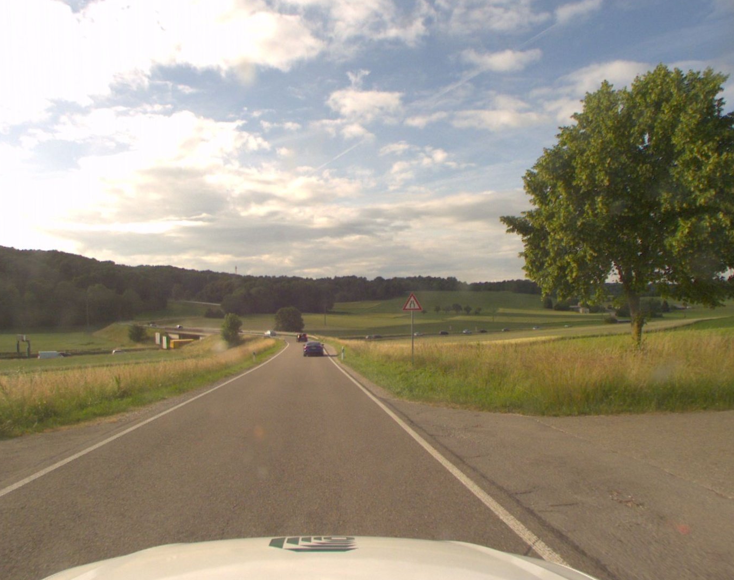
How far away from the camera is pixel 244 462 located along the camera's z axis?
6419mm

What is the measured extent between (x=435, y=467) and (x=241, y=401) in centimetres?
792

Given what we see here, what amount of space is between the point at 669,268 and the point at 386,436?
651 inches

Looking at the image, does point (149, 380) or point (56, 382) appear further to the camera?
point (149, 380)

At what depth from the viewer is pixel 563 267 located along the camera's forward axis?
64.3 feet

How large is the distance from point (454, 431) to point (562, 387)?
364 cm

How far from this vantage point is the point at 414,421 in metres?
9.73

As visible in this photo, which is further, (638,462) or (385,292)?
(385,292)

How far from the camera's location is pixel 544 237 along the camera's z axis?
20.9 meters

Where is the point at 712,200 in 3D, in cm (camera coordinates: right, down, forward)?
(990, -246, 1691)

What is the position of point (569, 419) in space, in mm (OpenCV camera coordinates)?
(3650, 2389, 9948)

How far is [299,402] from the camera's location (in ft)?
41.5

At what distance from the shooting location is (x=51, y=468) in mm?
5935

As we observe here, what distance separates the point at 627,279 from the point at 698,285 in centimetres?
307

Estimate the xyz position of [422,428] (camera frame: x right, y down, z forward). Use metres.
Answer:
(0.90, 2.37, 8.97)

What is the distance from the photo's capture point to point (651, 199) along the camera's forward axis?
1916 centimetres

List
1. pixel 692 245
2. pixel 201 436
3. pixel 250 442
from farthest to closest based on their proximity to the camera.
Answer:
pixel 692 245 > pixel 201 436 > pixel 250 442

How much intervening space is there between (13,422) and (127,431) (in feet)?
10.4

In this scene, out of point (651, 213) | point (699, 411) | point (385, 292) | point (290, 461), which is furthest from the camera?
point (385, 292)

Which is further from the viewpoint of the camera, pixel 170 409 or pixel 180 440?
pixel 170 409

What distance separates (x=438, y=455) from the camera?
6.84 m

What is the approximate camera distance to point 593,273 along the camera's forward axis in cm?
1934

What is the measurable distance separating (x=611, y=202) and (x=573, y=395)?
951 cm
